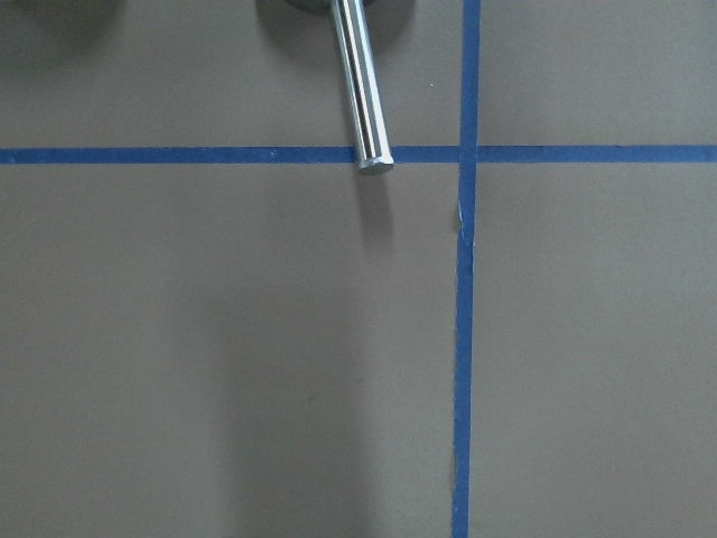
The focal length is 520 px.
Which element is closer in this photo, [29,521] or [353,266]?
[353,266]

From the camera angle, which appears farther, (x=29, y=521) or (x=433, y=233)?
(x=29, y=521)

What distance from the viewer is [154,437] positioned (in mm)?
332

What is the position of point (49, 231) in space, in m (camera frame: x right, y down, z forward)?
(-0.199, -0.023, 0.333)

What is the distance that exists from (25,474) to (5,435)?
2.9 cm

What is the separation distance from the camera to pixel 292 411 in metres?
0.32

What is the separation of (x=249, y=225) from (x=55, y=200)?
0.419ft

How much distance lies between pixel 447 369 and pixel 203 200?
0.604 feet

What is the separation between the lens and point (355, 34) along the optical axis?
265 millimetres

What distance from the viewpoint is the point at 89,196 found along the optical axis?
33.0 cm

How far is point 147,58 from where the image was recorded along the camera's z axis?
324mm

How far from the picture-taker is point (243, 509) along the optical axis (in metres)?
0.33

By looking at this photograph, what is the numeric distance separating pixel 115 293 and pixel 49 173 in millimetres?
88

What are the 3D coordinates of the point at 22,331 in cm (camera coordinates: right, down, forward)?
(-22.0, 4.2, 33.7)

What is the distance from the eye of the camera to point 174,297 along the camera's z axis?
1.076 feet

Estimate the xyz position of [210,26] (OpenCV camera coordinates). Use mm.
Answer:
(-93, -149, 320)

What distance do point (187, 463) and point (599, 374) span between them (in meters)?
0.26

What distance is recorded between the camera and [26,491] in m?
0.34

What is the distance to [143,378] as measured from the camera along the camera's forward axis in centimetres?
33.1

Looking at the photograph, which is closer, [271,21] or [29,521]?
[271,21]

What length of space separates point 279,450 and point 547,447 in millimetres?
164
